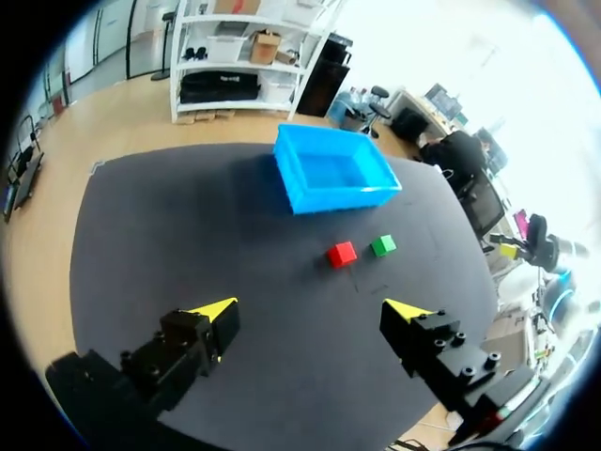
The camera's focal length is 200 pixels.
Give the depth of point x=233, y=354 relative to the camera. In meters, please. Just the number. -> 0.201
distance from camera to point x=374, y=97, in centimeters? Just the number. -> 195.3
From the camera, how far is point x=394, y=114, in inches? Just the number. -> 92.3
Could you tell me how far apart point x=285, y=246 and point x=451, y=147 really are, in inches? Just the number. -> 74.7
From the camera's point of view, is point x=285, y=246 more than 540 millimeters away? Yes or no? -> no
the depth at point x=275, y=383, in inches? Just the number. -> 7.8
